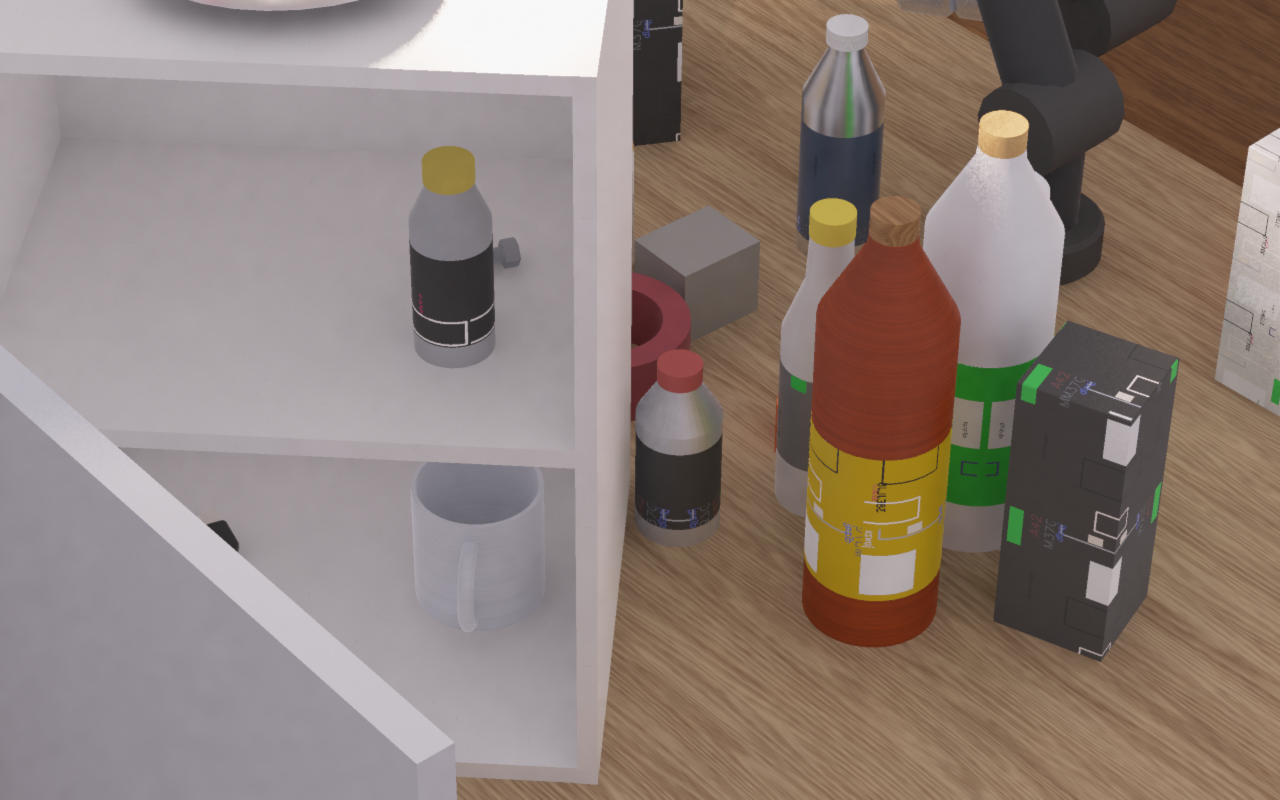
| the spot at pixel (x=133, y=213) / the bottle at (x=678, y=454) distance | 0.38 meters. |
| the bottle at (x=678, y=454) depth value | 2.12 meters. |
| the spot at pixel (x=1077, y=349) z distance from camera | 2.01 meters. |
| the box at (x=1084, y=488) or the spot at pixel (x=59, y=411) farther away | The box at (x=1084, y=488). |
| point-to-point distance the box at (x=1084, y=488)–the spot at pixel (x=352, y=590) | 0.48 meters. |
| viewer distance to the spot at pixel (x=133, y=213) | 2.01 meters. |
